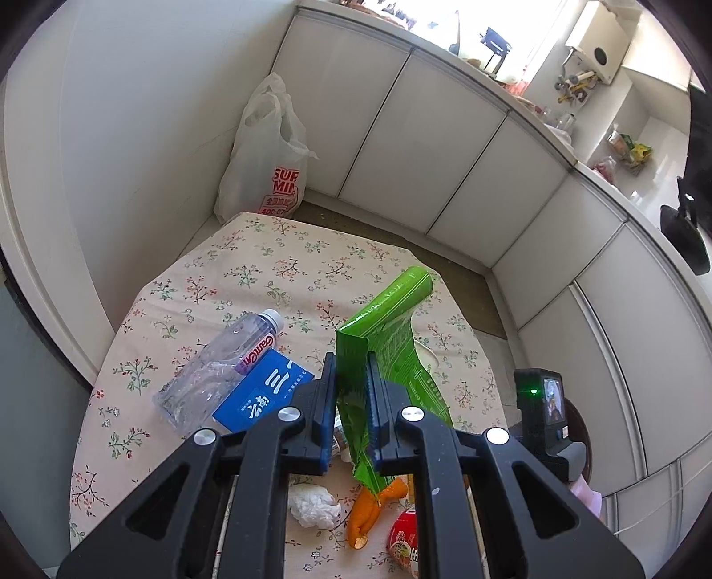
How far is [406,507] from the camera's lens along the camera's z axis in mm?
253

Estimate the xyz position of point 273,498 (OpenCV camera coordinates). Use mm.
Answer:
(-17, 45, 47)

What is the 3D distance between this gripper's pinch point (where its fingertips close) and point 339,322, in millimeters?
281

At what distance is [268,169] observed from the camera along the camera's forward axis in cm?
71.9

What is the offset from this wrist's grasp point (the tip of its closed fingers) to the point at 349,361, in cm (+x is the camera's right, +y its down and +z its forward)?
(0.0, -0.7, -1.9)

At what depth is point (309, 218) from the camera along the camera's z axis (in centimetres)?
99.7

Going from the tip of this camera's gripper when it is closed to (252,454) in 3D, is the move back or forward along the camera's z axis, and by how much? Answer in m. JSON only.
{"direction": "back", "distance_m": 0.072}

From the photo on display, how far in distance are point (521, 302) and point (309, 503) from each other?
1.085m

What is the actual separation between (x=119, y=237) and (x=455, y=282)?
3.844 ft

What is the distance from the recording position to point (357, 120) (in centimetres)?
79.0

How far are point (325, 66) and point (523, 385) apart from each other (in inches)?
37.51

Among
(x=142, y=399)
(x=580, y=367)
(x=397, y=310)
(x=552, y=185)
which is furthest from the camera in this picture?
(x=552, y=185)

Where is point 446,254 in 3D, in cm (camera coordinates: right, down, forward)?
(43.9, -18.3, 120.6)

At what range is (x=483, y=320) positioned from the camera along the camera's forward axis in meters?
1.048

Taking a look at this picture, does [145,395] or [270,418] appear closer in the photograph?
[270,418]

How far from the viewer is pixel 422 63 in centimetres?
62.2

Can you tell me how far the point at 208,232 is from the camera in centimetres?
75.2

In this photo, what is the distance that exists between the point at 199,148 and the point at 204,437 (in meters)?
0.685

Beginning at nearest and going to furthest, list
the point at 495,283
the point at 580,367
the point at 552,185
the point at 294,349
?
the point at 294,349
the point at 580,367
the point at 552,185
the point at 495,283

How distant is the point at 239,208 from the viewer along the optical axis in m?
0.763

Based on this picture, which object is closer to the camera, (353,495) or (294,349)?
(353,495)

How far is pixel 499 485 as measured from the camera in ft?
0.156

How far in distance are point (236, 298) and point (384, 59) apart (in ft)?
2.734

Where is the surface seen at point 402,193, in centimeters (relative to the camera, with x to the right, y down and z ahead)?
(20.0, -38.9, 98.9)

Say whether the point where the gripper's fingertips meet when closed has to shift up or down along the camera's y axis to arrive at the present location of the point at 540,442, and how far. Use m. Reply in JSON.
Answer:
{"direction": "down", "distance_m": 0.094}

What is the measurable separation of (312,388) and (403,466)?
1.71 inches
